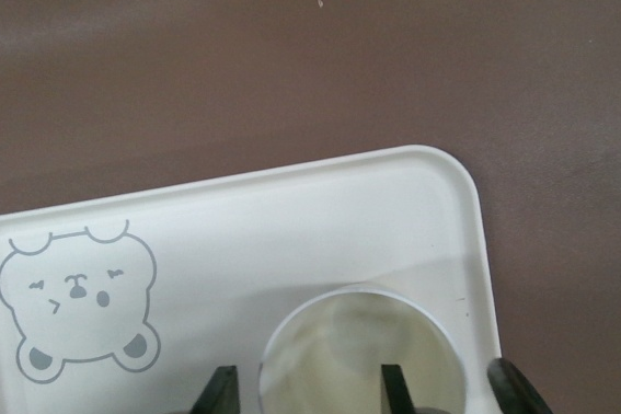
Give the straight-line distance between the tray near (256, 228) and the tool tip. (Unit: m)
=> 0.103 meters
